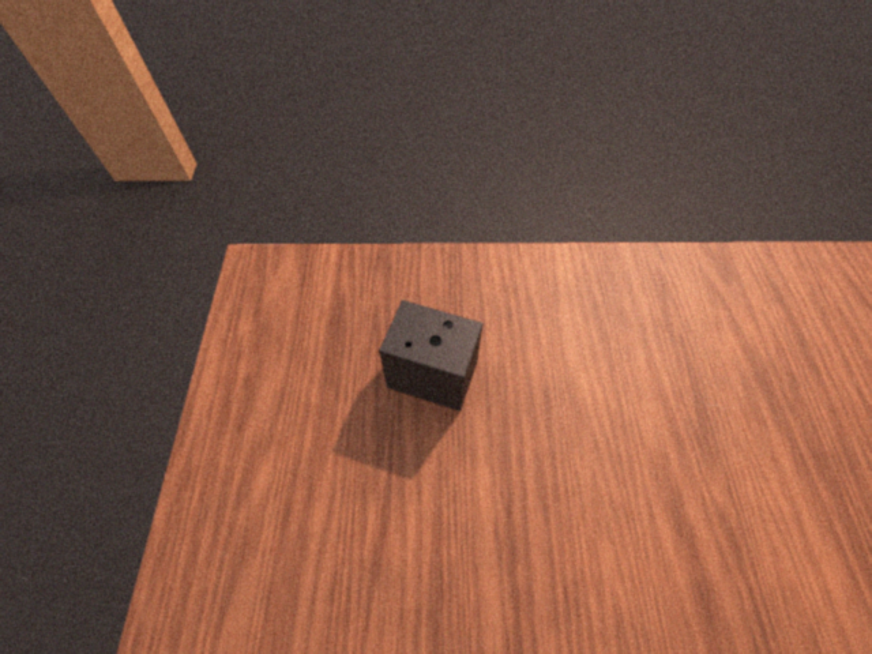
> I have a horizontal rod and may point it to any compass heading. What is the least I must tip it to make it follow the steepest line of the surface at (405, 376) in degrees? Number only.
90
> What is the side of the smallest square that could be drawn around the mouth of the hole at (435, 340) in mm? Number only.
10
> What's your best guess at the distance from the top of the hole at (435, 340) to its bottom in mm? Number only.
7
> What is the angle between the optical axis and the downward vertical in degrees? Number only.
31
